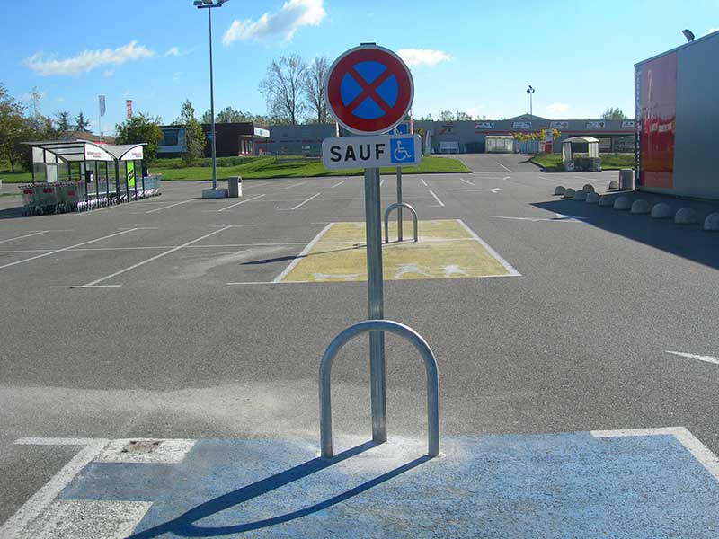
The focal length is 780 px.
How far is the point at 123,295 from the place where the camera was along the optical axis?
11.1 m

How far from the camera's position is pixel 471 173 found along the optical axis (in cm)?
5534

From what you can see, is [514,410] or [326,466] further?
[514,410]

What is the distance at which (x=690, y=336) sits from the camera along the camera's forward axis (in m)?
7.62

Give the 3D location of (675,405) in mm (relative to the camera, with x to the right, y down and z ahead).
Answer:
(2262, 975, 5582)

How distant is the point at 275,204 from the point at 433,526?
27189 mm

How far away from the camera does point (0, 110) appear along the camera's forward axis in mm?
66375

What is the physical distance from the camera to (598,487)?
4.19 meters

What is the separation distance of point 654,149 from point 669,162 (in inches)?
64.1

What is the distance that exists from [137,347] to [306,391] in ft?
8.21

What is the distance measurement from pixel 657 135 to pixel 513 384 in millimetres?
24786

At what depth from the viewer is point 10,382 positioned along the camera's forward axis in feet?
22.3

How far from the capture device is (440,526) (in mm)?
3795

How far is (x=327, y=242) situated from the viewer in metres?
16.9

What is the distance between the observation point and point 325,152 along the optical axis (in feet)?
15.0

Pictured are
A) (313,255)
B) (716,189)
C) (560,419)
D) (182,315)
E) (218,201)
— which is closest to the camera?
(560,419)

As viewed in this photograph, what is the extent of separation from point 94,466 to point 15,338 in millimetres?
4473

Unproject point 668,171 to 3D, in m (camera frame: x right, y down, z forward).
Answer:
(10.86, -3.46, 27.42)

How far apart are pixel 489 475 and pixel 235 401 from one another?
95.2 inches

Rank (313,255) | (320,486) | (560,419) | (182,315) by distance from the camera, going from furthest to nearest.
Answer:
1. (313,255)
2. (182,315)
3. (560,419)
4. (320,486)

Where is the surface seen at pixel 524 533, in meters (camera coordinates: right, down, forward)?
(0.79, 1.26, 3.72)

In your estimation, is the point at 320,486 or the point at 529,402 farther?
the point at 529,402

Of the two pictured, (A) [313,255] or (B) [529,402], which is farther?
(A) [313,255]
